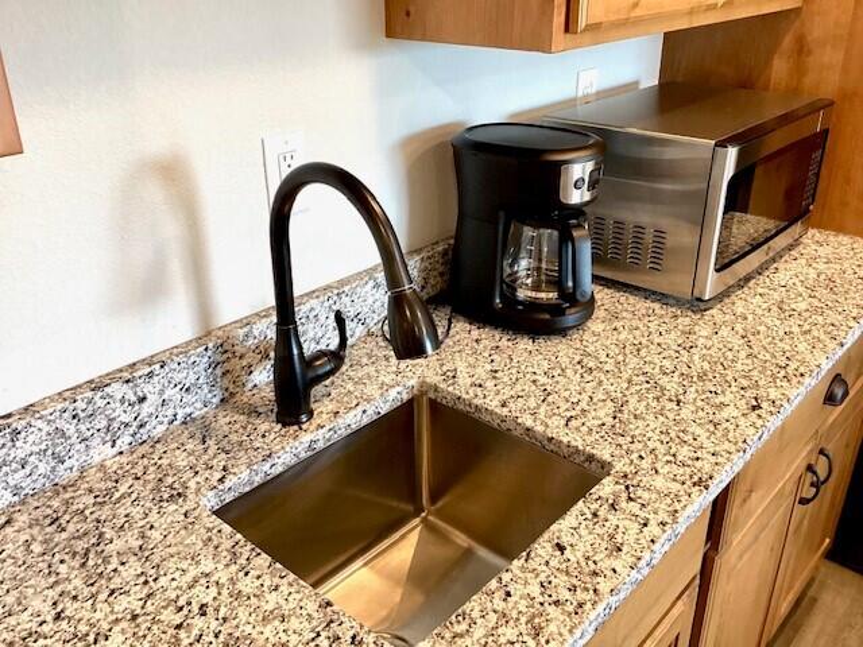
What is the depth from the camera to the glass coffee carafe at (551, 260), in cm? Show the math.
Edge pixels: (501, 263), (592, 263)
Actual size across the line of sight ≈ 14.4 cm
Size in the image = 592 - 501 = 91 px
Focal length ≈ 760 px
Distance from the camera = focal length · actual size / size in the image = 760 · 14.4 / 91 = 120.3 cm
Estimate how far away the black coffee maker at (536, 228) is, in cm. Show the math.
Edge pixels: (528, 123), (528, 332)
Actual size across the line of sight ≈ 32.0 cm
Size in the image = 332 - 123 = 209 px
Distance from the camera = focal length · actual size / size in the image = 760 · 32.0 / 209 = 116.4 cm
